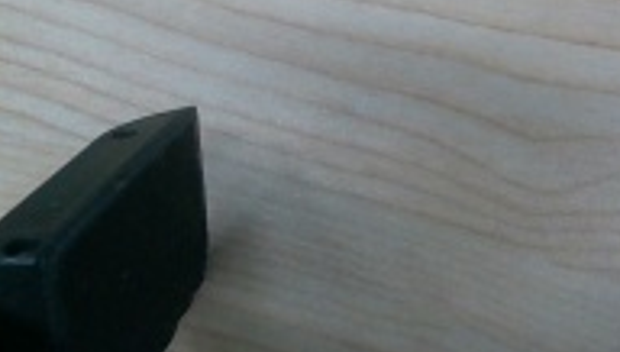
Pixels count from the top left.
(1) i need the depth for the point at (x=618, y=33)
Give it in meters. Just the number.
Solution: 0.113
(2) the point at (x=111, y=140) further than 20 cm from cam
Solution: No
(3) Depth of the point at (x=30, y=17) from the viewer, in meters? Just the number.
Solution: 0.132
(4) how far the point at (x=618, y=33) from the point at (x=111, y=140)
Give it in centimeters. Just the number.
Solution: 8.3
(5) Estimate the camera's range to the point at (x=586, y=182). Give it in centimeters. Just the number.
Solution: 10.5
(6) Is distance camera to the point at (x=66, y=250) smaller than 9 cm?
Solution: Yes
